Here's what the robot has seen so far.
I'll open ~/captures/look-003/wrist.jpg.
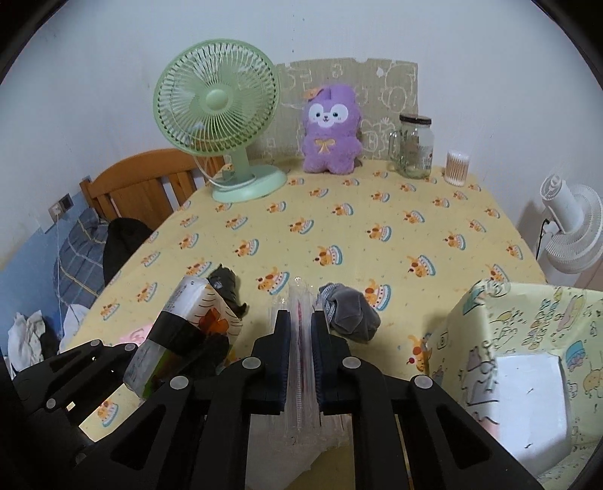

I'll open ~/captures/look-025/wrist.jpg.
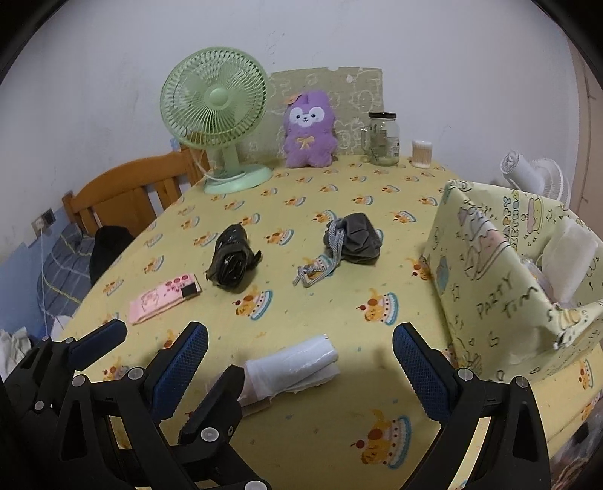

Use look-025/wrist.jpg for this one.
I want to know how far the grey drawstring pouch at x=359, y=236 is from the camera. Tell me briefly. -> Roughly 21.4cm from the viewpoint.
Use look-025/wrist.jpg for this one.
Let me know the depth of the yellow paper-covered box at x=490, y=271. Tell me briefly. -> About 9.9cm from the camera.
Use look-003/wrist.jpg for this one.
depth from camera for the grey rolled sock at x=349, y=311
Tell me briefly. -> The camera is 17.1cm from the grey rolled sock at x=349, y=311.
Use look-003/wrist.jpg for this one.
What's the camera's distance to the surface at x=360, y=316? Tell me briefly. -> 17.1cm or so.
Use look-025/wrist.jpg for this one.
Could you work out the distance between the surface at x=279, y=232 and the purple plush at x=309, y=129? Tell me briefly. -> Around 34.6cm.
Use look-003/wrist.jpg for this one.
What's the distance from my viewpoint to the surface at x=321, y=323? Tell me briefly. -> It's 10.6cm away.
